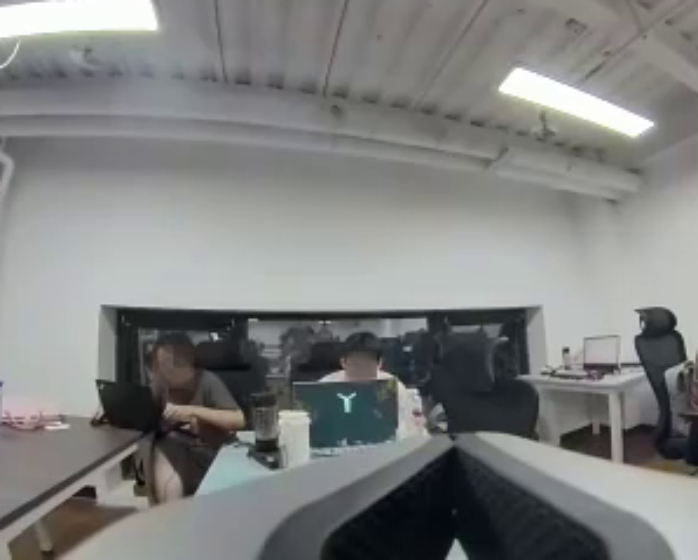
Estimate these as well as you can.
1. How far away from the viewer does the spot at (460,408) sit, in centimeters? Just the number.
111.3
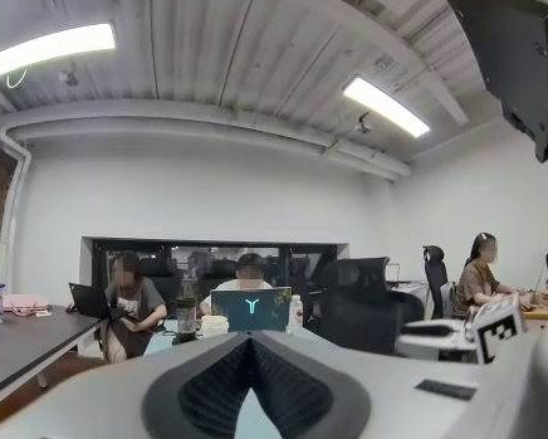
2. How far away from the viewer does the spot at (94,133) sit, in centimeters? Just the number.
162.9
